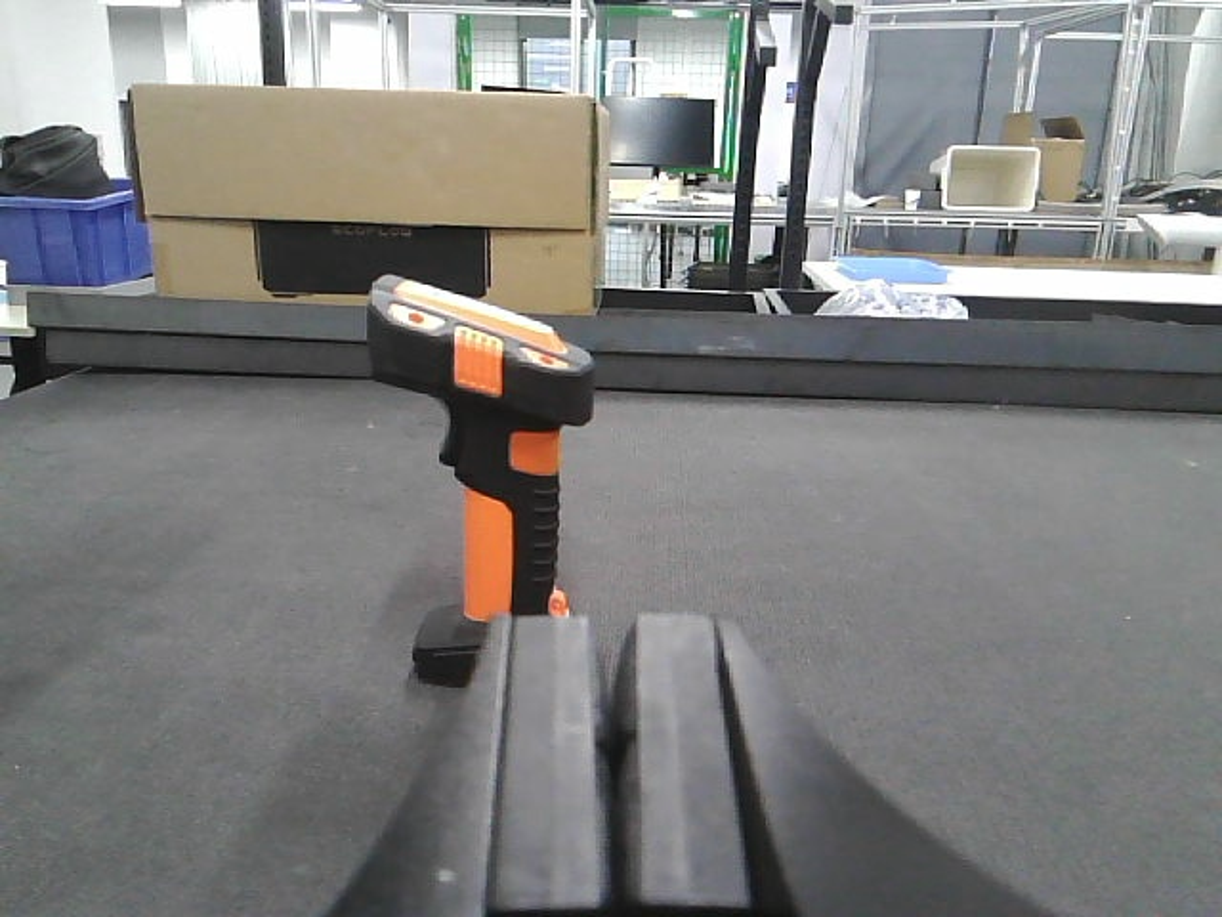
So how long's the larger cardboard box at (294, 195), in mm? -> 480 mm.
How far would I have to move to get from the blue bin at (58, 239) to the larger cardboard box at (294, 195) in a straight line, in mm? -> 932 mm.
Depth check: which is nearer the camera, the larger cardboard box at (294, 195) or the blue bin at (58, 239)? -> The larger cardboard box.
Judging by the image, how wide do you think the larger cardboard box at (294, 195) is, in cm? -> 20.5 cm.
